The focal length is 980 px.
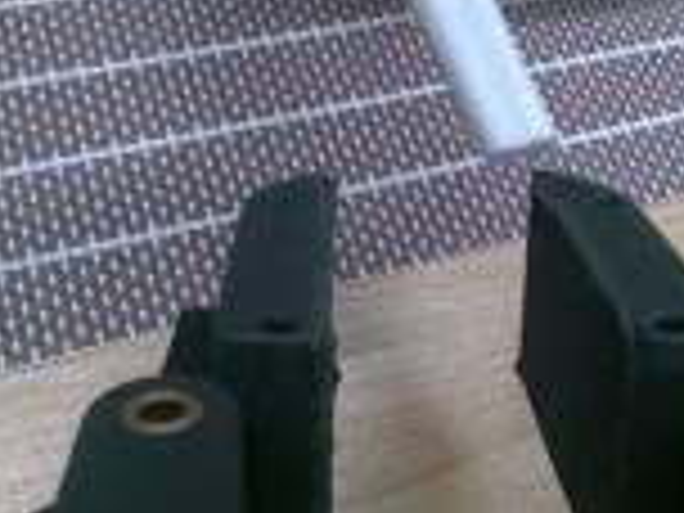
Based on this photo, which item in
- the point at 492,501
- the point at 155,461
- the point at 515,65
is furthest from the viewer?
the point at 492,501

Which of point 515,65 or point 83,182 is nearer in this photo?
point 515,65

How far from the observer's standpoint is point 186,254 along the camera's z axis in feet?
0.41

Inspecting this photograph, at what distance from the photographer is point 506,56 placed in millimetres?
99

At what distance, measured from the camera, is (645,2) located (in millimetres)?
159

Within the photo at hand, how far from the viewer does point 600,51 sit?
6.02 inches

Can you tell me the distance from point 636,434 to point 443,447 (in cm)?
4.9

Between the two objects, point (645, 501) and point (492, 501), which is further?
point (492, 501)

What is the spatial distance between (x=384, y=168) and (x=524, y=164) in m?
0.02

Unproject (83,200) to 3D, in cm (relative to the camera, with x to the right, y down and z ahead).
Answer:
(-3.3, -0.7, 12.5)

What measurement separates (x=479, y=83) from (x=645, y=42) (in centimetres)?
6.9

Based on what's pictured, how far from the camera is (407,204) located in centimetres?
13.5

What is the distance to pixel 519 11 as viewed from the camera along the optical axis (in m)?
0.15

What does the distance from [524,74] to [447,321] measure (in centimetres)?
4.1

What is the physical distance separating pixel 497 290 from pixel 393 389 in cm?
2.1

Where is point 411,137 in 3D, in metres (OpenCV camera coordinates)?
(0.010, -0.017, 0.139)

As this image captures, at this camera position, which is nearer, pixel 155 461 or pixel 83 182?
pixel 155 461

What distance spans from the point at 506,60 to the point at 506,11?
2.22 inches

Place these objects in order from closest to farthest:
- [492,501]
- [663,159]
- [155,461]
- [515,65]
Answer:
[155,461], [515,65], [492,501], [663,159]

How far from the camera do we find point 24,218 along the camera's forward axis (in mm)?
123

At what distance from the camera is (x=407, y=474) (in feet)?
0.40

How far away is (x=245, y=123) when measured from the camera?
134 mm

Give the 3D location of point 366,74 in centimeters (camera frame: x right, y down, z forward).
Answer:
(0.4, -2.7, 14.2)
